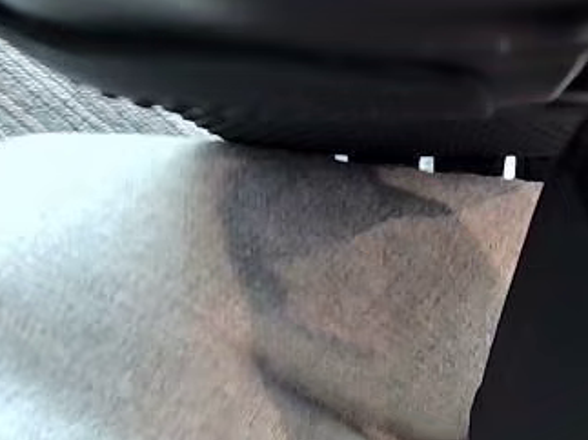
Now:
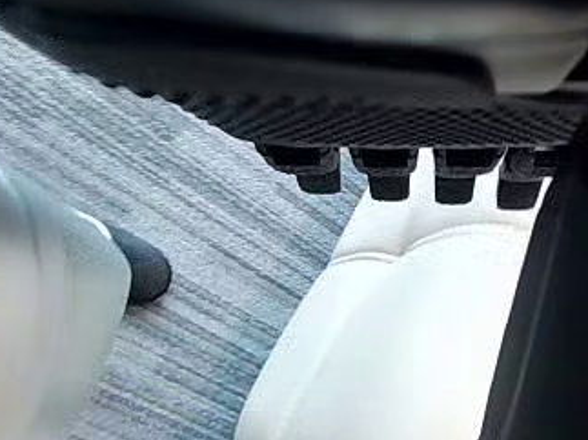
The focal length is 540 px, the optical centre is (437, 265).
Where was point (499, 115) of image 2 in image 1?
on the gripper
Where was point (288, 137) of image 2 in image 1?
on the gripper
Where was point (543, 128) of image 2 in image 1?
on the gripper
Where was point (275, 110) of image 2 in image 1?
on the gripper
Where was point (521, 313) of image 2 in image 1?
on the gripper
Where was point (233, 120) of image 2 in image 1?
on the gripper
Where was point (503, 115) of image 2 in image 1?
on the gripper
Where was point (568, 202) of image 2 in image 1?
on the gripper
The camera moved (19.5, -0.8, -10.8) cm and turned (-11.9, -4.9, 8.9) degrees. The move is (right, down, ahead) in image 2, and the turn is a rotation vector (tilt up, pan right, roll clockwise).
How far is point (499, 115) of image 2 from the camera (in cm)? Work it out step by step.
Match in image 1: it moves with the camera, so can't triangulate
Depth ≈ 6.6 cm
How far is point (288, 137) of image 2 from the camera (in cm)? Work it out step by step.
Match in image 1: it moves with the camera, so can't triangulate
Depth ≈ 7.4 cm
